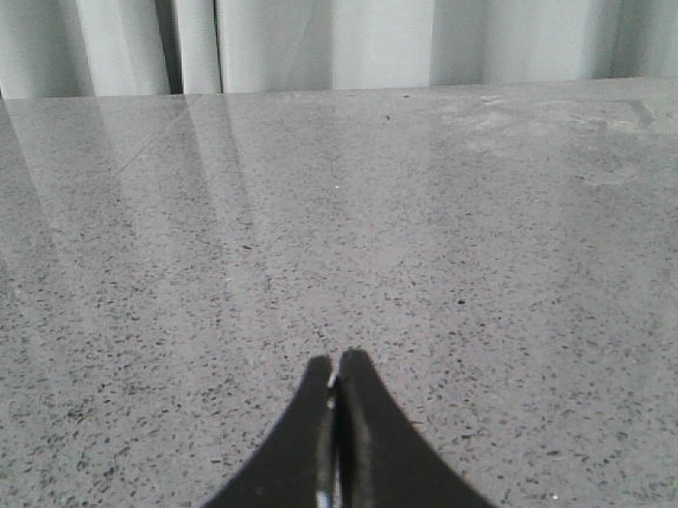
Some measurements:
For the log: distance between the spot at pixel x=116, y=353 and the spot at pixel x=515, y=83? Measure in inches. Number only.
21.2

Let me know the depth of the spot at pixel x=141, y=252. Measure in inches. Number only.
13.2

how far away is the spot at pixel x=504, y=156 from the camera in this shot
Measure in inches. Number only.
17.4

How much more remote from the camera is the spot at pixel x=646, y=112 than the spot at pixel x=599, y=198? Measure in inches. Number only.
5.8

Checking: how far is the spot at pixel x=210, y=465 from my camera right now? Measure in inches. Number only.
7.9

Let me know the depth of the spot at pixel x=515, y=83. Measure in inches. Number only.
25.4

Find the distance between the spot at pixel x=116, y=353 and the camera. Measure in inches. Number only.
10.1

